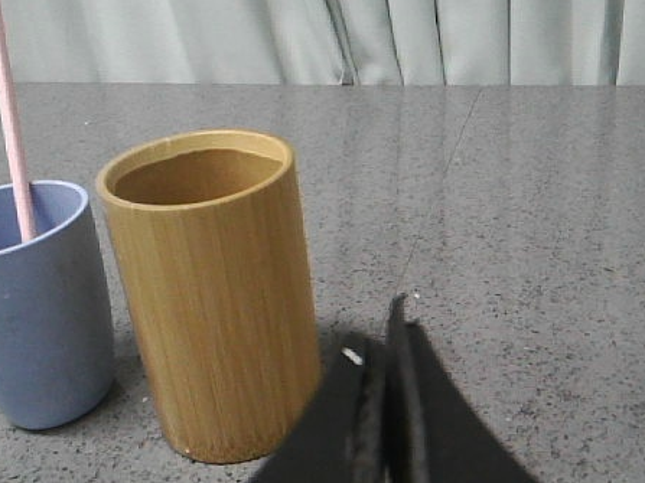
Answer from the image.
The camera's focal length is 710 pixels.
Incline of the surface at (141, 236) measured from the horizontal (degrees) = 89
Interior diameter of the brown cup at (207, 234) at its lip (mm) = 77
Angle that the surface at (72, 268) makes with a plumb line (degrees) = 6
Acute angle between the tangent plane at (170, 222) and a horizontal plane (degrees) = 87
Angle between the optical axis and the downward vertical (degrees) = 61
